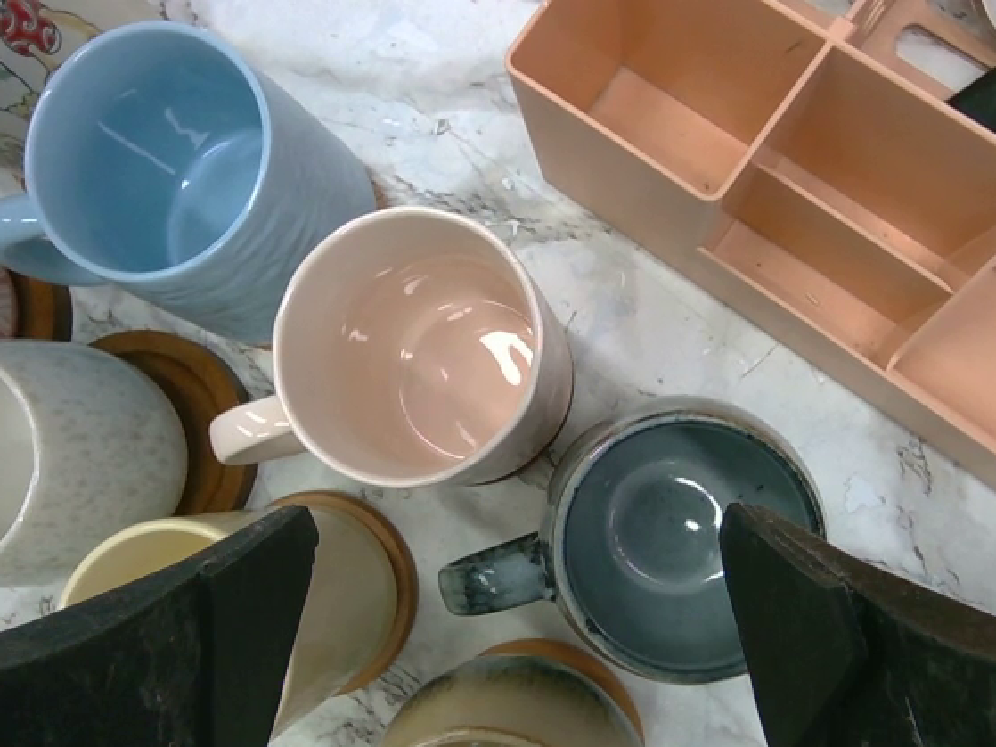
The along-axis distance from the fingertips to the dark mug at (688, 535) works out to 2.6 in.
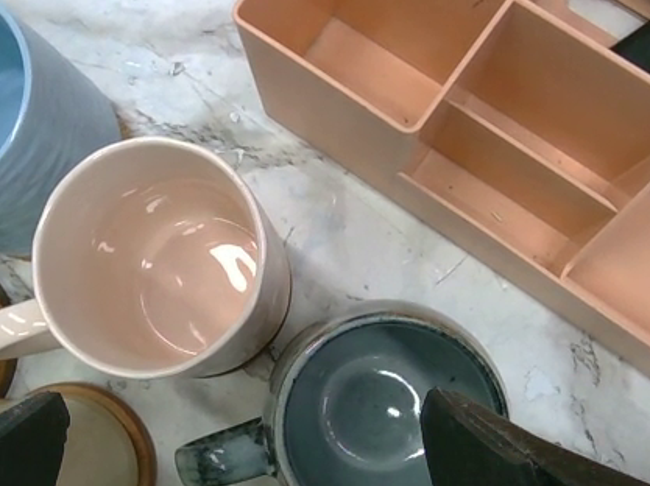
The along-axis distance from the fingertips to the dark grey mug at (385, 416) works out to 2.7 in.
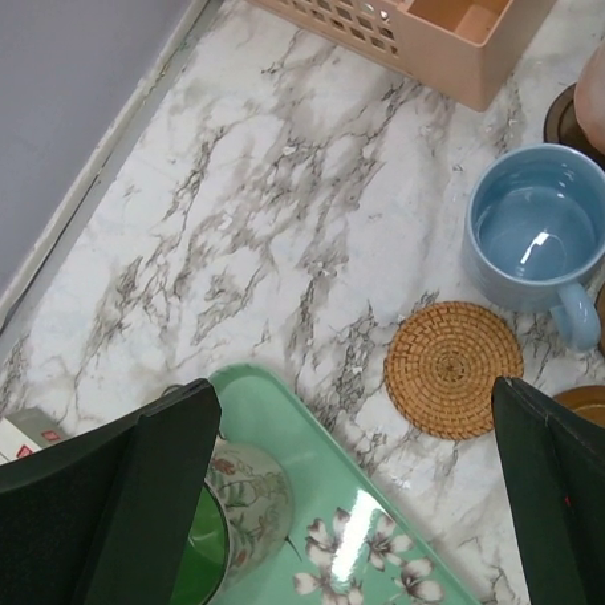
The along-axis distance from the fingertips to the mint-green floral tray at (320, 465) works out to 4.0 in.
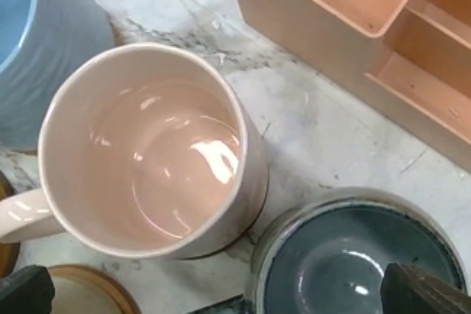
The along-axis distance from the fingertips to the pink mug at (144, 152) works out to 5.6 in.
